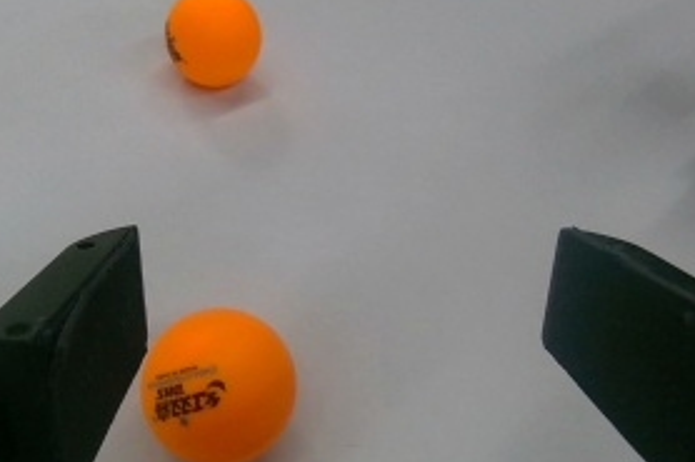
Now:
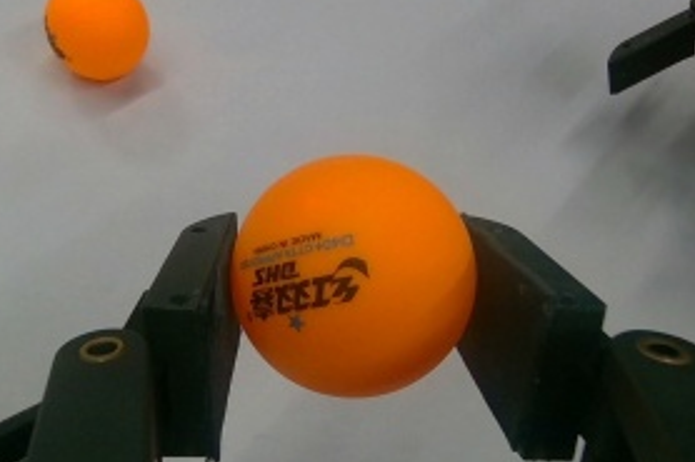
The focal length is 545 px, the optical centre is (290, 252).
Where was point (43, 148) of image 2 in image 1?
[152, 143]
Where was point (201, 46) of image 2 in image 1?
[306, 64]
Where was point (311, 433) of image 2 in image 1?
[408, 445]
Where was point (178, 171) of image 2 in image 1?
[279, 172]
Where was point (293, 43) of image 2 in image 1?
[396, 67]
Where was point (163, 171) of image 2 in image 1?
[264, 171]
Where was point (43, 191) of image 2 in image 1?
[149, 180]
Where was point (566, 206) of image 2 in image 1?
[692, 238]
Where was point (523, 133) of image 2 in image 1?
[639, 163]
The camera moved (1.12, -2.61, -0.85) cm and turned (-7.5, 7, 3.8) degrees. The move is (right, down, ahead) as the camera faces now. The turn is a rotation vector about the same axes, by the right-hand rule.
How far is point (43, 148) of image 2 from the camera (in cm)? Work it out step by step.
Same point in image 1: (152, 143)
Lens distortion: small
With the camera's turn undone = (152, 143) rotated by (7.5, -7, -3.8) degrees = (62, 73)
Shift in y = 73 - 148 = -75 px
Pixels from centre = 73 - 252 = -179 px
Depth = (focal length * move down - pixels from centre * move ahead) / shift = (545 * (-2.61) - (-179) * (-0.85)) / (-75) = (-1422.45 - 152.15) / (-75) = -1574.6 / (-75) = 21.0 cm
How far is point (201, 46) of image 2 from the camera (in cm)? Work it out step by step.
Same point in image 1: (306, 64)
Lens distortion: small
With the camera's turn undone = (306, 64) rotated by (7.5, -7, -3.8) degrees = (222, -20)
Shift in y = -20 - 46 = -66 px
Pixels from centre = -20 - 252 = -272 px
Depth = (focal length * move down - pixels from centre * move ahead) / shift = (545 * (-2.61) - (-272) * (-0.85)) / (-66) = (-1422.45 - 231.2) / (-66) = -1653.65 / (-66) = 25.1 cm
